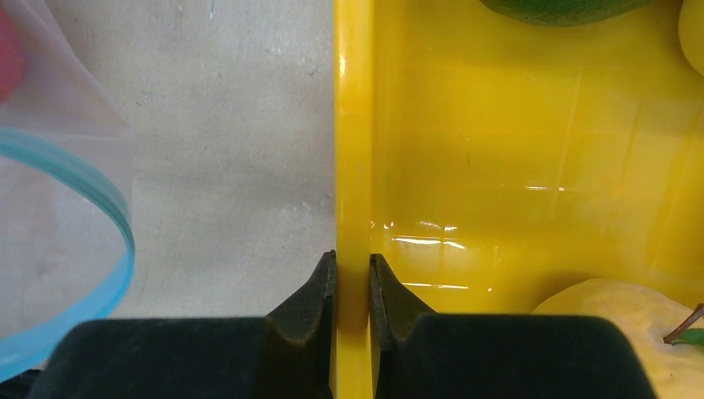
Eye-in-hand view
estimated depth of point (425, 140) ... 0.168 meters
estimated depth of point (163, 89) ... 0.183 meters
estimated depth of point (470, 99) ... 0.161 meters
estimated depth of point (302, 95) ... 0.175 meters
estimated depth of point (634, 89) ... 0.153 meters
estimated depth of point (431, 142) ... 0.168 meters
